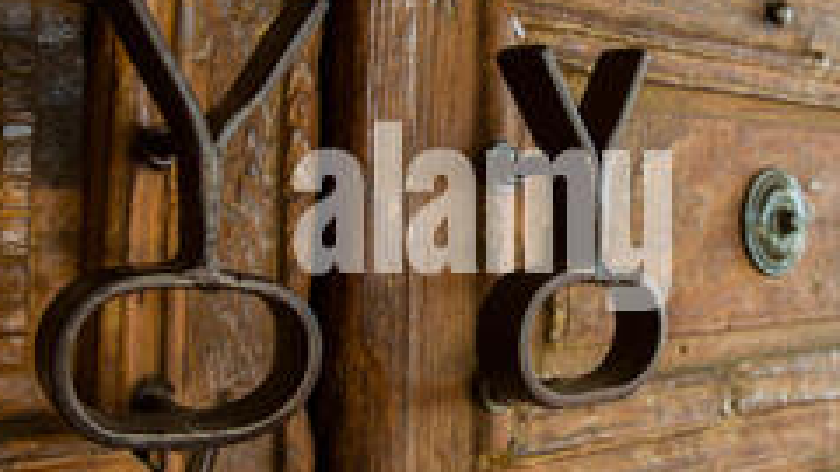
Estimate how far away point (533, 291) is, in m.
0.468
